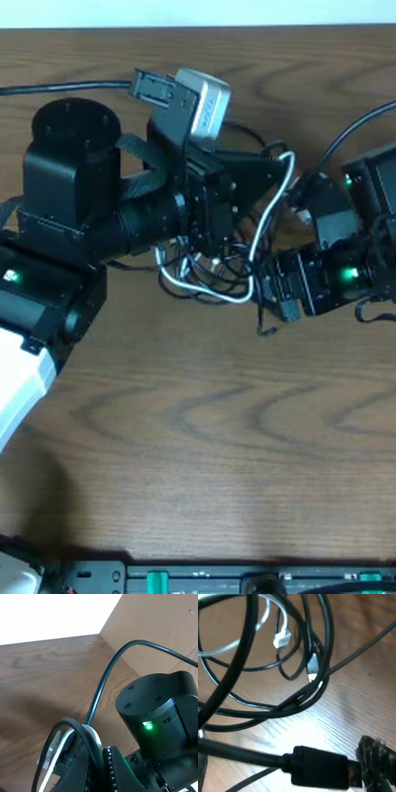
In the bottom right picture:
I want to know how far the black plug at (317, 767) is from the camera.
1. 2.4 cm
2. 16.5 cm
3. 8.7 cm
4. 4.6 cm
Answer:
3
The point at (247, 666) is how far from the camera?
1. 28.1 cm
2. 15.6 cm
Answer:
1
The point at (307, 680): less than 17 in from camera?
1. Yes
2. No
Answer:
1
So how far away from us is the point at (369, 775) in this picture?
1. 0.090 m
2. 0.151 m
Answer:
1
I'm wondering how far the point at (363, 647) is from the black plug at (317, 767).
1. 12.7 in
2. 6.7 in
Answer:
2
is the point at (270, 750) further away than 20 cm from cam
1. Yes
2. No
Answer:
1
